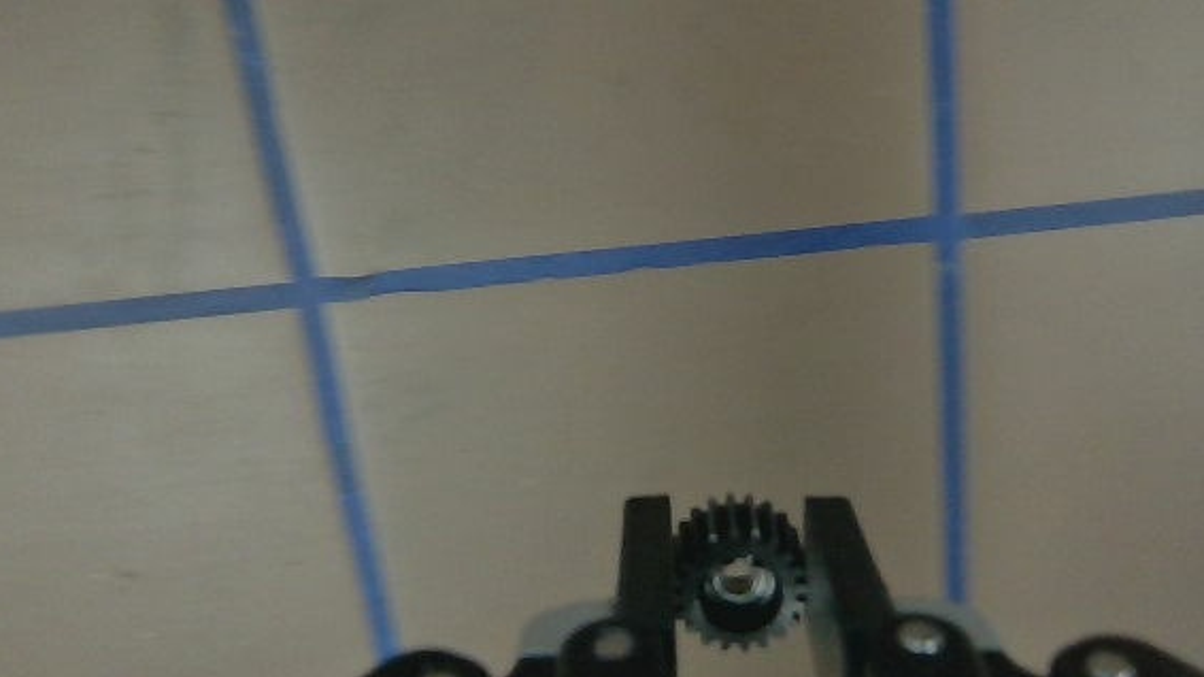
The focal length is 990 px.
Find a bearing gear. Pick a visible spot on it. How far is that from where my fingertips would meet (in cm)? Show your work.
Where the fingertips would meet: at (736, 558), depth ≈ 16.0 cm
Bearing gear: at (737, 548), depth ≈ 14.9 cm
Forward = object depth - fingertip depth = 14.9 - 16.0 = -1.1 cm
Right of the fingertips ≈ -0.1 cm
Down from the fingertips ≈ -0.6 cm
Total distance = sqrt(forward^2 + right^2 + down^2) = sqrt((-1.1)^2 + (-0.1)^2 + (-0.6)^2) = 1.3 cm
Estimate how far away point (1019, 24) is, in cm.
35.1
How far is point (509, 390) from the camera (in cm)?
37.9
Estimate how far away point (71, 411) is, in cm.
37.0
